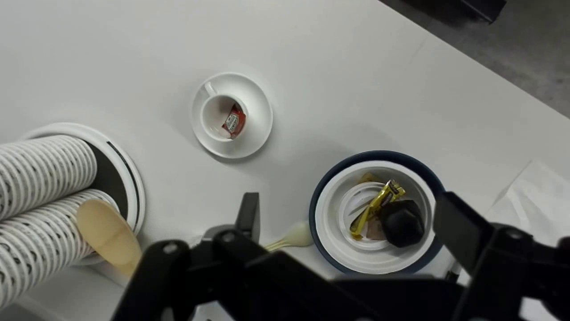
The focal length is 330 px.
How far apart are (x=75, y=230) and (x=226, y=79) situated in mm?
274

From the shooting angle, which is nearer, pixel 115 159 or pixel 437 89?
pixel 437 89

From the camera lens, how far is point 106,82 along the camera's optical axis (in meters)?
0.496

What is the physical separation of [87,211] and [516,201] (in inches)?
22.14

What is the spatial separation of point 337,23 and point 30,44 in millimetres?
465

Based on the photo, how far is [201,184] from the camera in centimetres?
50.8

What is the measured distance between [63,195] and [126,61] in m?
0.213

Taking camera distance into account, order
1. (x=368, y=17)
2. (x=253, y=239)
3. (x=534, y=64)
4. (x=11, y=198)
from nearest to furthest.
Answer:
(x=253, y=239), (x=11, y=198), (x=368, y=17), (x=534, y=64)

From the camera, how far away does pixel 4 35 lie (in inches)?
19.79

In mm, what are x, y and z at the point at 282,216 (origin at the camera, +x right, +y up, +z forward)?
(-7, -83, 501)

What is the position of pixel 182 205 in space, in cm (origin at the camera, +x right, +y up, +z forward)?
(-16.5, -6.9, 51.9)

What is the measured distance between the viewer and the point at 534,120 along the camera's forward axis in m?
0.430

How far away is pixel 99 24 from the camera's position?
0.481 meters

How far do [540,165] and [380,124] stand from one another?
21.7 centimetres

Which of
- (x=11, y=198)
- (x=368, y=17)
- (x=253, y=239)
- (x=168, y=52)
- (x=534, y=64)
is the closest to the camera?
(x=253, y=239)

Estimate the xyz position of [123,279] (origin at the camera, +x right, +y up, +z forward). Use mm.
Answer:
(-279, -201, 559)

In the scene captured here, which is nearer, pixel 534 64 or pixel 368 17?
pixel 368 17

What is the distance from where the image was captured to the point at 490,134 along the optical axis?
43.9 cm

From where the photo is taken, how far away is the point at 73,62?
1.630ft

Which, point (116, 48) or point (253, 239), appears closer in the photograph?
point (253, 239)

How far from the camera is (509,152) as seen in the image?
17.32 inches

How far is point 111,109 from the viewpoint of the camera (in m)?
0.503

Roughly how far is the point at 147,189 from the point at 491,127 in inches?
20.17
